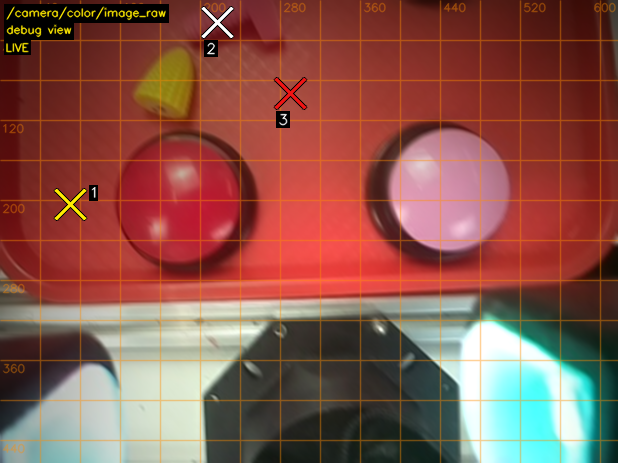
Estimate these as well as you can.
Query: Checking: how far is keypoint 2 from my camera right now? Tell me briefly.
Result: Estimated at 10.4 inches.
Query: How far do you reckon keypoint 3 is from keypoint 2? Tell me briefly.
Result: Close to 2.5 inches.
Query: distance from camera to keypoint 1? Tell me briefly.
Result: Estimated at 11.0 inches.
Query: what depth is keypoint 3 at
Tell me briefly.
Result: Close to 11.3 inches.
